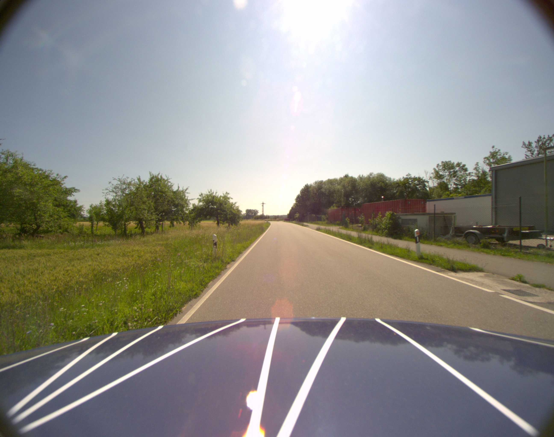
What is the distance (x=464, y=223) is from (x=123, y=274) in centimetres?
2402

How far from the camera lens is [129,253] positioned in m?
6.54

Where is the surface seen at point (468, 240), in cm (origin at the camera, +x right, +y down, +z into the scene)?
(896, 93, 916)

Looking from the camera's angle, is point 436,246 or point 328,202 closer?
point 436,246

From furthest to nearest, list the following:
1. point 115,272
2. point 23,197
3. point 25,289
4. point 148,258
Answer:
point 23,197 > point 148,258 > point 115,272 > point 25,289

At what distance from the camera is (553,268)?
5.58m

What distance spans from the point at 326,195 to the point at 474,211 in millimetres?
50988

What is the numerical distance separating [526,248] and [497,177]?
808 cm

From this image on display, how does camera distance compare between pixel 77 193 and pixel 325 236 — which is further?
pixel 77 193

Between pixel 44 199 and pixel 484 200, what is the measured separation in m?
33.8

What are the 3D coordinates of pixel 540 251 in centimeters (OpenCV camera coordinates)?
(1001, 119, 744)

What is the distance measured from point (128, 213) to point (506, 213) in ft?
90.3

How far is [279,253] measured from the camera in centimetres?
938

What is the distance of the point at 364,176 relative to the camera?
65835 mm

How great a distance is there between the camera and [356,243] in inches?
451

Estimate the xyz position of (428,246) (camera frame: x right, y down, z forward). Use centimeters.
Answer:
(782, 135, 1009)

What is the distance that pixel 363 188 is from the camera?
194 ft

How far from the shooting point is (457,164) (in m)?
48.4

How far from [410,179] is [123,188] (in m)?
61.6

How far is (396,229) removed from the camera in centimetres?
1350

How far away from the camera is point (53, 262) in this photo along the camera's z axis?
6840 millimetres

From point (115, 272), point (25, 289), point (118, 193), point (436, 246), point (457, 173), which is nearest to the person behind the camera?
point (25, 289)
